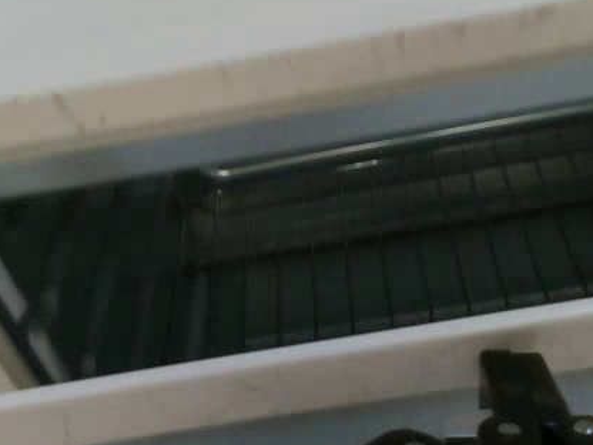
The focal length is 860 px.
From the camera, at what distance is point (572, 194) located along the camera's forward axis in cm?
53.9

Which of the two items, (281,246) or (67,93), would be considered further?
(281,246)

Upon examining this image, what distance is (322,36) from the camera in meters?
0.236

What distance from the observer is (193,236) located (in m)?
0.578

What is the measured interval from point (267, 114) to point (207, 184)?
37.5 centimetres

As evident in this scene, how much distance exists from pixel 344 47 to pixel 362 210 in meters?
0.340

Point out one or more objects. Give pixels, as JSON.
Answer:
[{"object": "dark wire rack", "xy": [473, 260]}]

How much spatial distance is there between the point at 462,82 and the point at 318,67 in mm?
41

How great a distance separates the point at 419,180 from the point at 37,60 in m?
0.362

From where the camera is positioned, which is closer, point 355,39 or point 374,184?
point 355,39

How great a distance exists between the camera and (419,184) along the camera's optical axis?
1.896 ft

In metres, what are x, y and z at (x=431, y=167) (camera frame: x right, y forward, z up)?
(0.092, 0.589, 0.038)

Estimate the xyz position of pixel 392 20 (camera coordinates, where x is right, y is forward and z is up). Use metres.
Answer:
(0.026, 0.234, 0.054)

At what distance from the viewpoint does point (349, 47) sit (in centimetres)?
23.5

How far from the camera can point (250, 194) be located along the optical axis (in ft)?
2.000

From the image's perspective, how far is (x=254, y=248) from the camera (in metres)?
0.565

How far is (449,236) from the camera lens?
1.761 feet

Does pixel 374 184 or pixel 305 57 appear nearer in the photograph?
pixel 305 57
